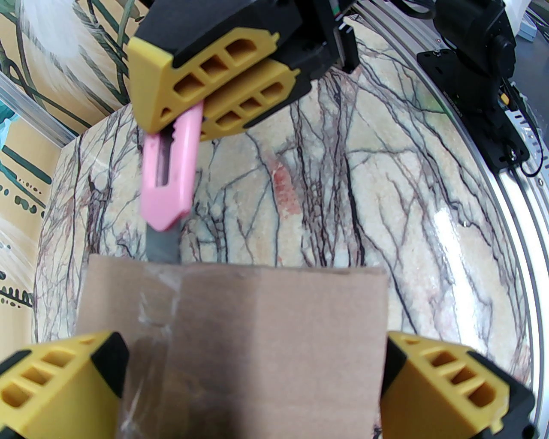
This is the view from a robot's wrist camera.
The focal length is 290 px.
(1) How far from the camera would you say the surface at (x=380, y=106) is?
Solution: Roughly 0.289 meters from the viewpoint.
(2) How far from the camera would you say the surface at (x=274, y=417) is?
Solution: Roughly 0.064 meters from the viewpoint.
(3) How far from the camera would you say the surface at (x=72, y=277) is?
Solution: Roughly 0.366 meters from the viewpoint.
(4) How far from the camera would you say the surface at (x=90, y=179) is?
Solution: Roughly 0.447 meters from the viewpoint.
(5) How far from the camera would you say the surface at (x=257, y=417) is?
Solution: Roughly 0.066 meters from the viewpoint.
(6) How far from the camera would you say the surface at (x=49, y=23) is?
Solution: Roughly 0.340 meters from the viewpoint.
